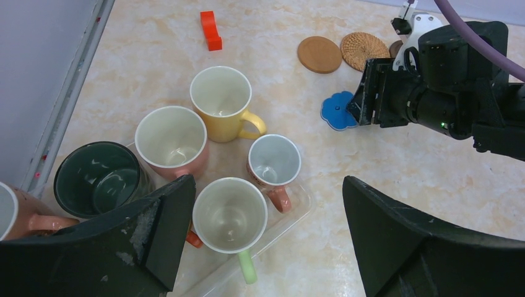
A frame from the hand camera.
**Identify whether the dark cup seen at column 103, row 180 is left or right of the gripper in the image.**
left

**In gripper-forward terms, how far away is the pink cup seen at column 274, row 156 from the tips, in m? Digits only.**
0.159

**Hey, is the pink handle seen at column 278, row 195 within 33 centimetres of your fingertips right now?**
yes

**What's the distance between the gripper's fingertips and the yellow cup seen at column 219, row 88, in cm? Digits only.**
27.6

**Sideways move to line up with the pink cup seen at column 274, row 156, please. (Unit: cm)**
1.1 to the right

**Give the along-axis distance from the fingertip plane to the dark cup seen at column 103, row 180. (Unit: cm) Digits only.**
12.0

